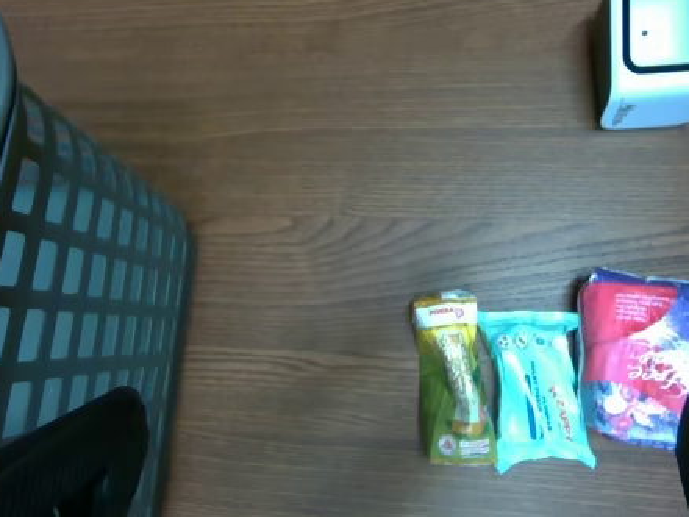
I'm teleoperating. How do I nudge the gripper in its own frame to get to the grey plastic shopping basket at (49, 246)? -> 0.184 m left, 0.047 m down and 0.162 m forward
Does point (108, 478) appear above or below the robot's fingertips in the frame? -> below
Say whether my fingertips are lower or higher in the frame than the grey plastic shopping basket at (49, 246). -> lower
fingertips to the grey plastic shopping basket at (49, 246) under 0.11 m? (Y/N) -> N
